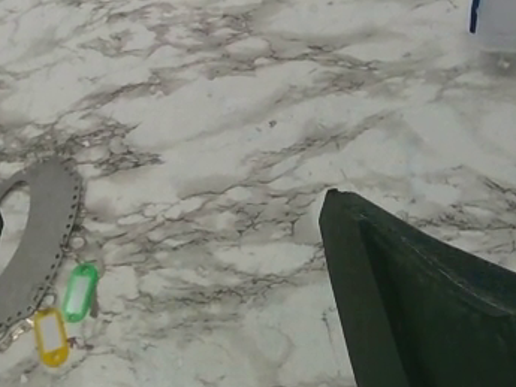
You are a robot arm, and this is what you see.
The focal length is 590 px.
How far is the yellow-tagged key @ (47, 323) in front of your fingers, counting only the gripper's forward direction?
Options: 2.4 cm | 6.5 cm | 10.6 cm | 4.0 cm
10.6 cm

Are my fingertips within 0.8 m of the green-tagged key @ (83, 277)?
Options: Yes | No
Yes

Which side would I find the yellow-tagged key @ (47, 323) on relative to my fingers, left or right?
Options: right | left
left

